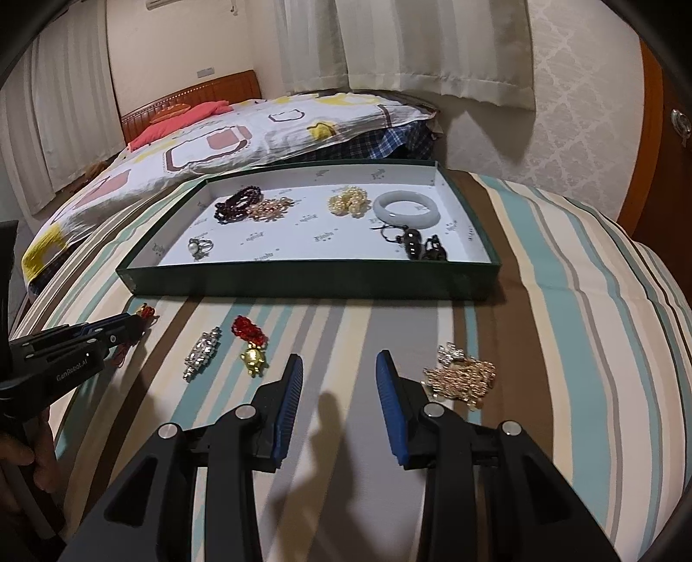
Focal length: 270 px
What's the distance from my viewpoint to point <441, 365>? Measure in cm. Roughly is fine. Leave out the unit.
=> 14
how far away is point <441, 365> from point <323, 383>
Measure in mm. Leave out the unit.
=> 70
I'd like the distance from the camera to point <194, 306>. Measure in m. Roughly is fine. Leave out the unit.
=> 0.20
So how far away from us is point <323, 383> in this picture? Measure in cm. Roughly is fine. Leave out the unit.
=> 14
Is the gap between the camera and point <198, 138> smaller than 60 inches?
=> yes
